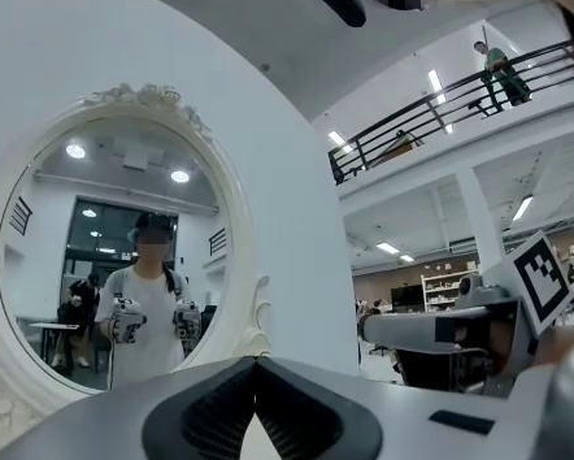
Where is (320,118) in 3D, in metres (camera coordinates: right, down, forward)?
(0.784, -2.473, 4.228)

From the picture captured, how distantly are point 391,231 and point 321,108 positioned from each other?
115.10 inches

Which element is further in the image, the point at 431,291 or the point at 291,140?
the point at 431,291

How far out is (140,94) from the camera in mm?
330

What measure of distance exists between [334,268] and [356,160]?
293.7 centimetres

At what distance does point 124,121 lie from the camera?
12.85 inches

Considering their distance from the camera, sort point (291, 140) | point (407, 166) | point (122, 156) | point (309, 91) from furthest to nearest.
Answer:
point (309, 91) > point (407, 166) > point (291, 140) > point (122, 156)

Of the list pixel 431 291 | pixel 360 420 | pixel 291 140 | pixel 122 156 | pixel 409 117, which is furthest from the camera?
pixel 431 291

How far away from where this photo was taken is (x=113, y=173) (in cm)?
31.5

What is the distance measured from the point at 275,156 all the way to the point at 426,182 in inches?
92.75

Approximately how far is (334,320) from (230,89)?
92.7 cm

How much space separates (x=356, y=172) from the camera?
10.629ft

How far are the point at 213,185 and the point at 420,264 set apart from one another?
20.053 ft

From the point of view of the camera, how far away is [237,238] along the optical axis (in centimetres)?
43.1

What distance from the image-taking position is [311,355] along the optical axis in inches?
19.99

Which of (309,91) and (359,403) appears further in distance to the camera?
(309,91)

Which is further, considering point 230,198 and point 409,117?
point 409,117

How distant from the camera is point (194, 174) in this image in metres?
0.438

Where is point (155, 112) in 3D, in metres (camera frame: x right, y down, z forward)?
(-0.288, -0.285, 0.364)

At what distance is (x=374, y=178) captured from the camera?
2.624 meters

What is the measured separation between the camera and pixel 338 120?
13.727 feet

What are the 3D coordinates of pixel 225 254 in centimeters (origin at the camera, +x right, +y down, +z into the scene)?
(-13.6, 5.2, 41.6)

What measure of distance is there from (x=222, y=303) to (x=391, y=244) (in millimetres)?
4852
